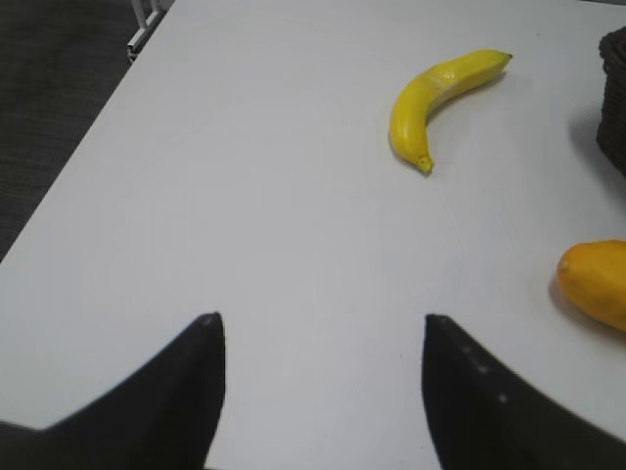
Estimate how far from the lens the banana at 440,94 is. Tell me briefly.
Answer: Roughly 46.6 centimetres.
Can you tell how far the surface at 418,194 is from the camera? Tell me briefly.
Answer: Approximately 42.7 centimetres.
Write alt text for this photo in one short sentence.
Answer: A banana and another yellow item lie on a white surface, with two dark gripper fingers at the bottom.
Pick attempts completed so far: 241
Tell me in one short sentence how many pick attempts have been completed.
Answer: So far, 241 pick attempts have been completed.
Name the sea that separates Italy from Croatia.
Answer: the Adriatic Sea
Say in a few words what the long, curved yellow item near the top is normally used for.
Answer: eating as a snack
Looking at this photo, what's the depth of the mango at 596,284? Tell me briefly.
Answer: The depth is 32.2 centimetres.
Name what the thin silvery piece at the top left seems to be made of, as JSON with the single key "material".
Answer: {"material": "metal"}
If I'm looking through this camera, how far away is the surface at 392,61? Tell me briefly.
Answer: Estimated at 54.8 centimetres.
